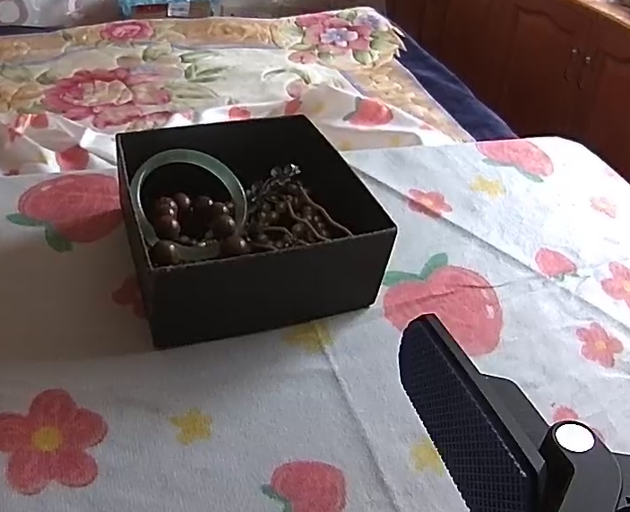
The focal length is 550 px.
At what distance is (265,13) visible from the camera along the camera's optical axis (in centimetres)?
203.3

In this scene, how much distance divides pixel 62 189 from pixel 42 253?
0.222 ft

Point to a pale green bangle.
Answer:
(182,174)

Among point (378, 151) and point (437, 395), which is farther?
point (378, 151)

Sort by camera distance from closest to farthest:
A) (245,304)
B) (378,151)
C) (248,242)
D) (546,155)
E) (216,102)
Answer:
(245,304) → (248,242) → (378,151) → (546,155) → (216,102)

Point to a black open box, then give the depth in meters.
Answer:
[271,290], 0.271 meters

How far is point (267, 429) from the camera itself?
248 mm

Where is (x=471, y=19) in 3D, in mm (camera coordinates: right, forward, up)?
(599, 1799, 806)

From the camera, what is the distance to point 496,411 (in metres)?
0.09

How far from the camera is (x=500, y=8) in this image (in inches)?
65.01

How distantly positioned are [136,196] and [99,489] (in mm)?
160

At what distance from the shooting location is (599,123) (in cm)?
139.9

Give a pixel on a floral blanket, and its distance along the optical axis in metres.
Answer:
(146, 75), 1.132 metres

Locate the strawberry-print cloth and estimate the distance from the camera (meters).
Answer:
(182, 501), 0.213 meters

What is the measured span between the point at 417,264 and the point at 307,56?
1.08 m

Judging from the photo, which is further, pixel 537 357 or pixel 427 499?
pixel 537 357

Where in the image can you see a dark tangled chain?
[294,214]

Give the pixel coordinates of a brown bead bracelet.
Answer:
[195,219]

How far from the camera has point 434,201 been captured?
1.337 ft

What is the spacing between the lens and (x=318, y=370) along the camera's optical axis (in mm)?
279

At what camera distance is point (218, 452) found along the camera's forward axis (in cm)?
23.4

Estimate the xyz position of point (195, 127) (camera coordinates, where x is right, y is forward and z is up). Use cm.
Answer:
(-7.4, 33.2, 8.0)

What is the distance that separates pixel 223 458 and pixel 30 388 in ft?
0.32
